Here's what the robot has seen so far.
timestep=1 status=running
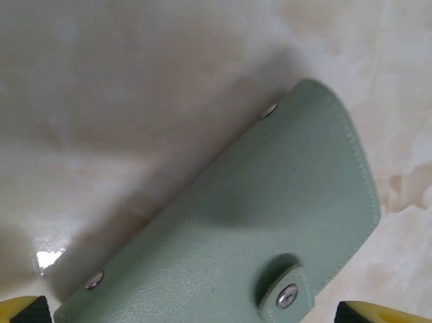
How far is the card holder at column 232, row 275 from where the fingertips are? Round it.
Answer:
0.02 m.
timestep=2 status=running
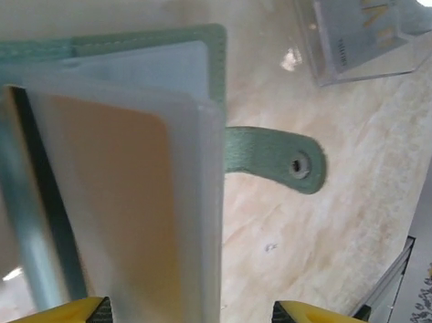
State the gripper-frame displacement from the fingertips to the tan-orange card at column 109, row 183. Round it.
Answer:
Left by 0.02 m / up by 0.04 m / forward by 0.00 m.
